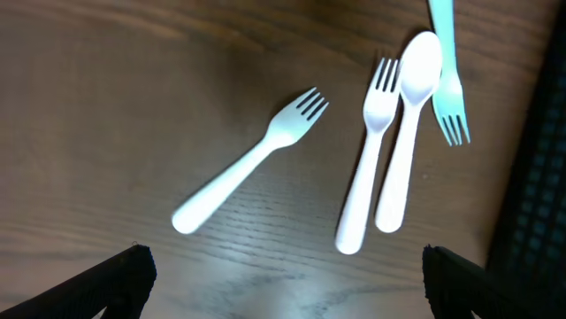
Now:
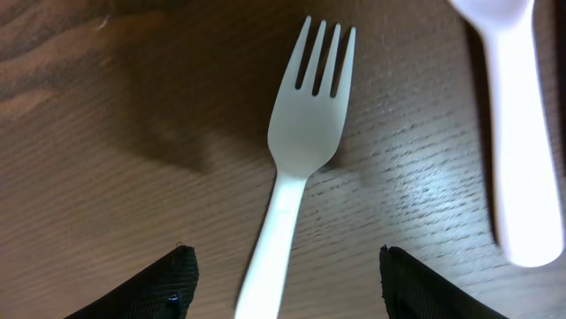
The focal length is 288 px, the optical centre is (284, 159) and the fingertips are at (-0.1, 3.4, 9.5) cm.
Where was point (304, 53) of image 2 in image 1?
[306, 98]
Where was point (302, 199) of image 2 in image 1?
[267, 157]
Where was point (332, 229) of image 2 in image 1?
[265, 186]
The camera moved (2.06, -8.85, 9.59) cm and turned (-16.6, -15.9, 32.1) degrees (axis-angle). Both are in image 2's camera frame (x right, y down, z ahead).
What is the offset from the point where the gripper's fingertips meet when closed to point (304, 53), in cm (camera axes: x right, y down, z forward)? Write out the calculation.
Same point in image 1: (306, 98)
Lens distortion: small
Without the rotation = (306, 98) rotated by (16.6, 15.9, -32.1) degrees = (325, -26)
Shift in y = -26 - 53 = -79 px
Pixels from centre = -26 - 159 = -185 px
Depth = (focal length * move down - pixels from centre * move ahead) / shift = (288 * (-8.85) - (-185) * 9.59) / (-79) = (-2548.8 - (-1774.15)) / (-79) = -774.65 / (-79) = 9.8 cm
Right of the camera = (x - centre x) * depth / focal length = (304 - 284) * 9.8 / 288 = 0.7 cm
Down from the camera = (y - centre y) * depth / focal length = (53 - 159) * 9.8 / 288 = -3.6 cm
Offset = (right, down, depth) - fingertips = (0.7, -3.6, 9.8) - (-0.1, 3.4, 9.5) = (0.8, -7.0, 0.3) cm
Between the fingers? no
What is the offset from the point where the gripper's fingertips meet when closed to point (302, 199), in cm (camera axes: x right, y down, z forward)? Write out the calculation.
Same point in image 1: (267, 157)
Lens distortion: small
Without the rotation = (267, 157) rotated by (16.6, 15.9, -32.1) degrees = (323, 61)
Shift in y = 61 - 199 = -138 px
Pixels from centre = 61 - 159 = -98 px
Depth = (focal length * move down - pixels from centre * move ahead) / shift = (288 * (-8.85) - (-98) * 9.59) / (-138) = (-2548.8 - (-939.82)) / (-138) = -1608.98 / (-138) = 11.7 cm
Right of the camera = (x - centre x) * depth / focal length = (302 - 284) * 11.7 / 288 = 0.7 cm
Down from the camera = (y - centre y) * depth / focal length = (199 - 159) * 11.7 / 288 = 1.6 cm
Offset = (right, down, depth) - fingertips = (0.7, 1.6, 11.7) - (-0.1, 3.4, 9.5) = (0.8, -1.8, 2.2) cm
Between the fingers? no
